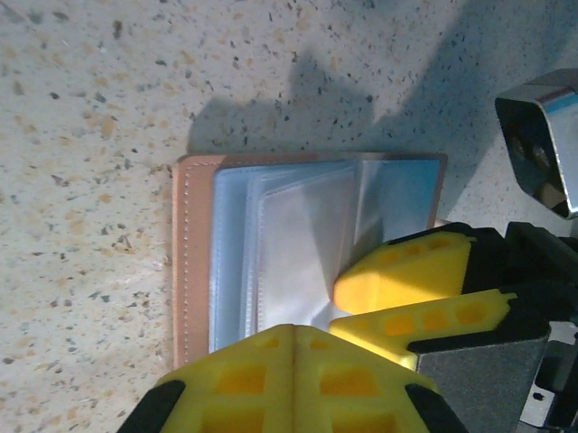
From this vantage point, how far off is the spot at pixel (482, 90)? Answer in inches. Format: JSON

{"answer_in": 8.6}

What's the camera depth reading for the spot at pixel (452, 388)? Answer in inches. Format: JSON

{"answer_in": 4.2}

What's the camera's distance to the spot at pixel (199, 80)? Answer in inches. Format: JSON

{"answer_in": 4.2}

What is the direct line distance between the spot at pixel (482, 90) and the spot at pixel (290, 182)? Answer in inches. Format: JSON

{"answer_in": 6.4}

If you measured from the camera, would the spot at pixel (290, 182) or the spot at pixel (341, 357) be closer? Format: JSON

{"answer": "spot at pixel (341, 357)"}

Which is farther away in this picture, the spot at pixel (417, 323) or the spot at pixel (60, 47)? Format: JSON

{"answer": "spot at pixel (417, 323)"}

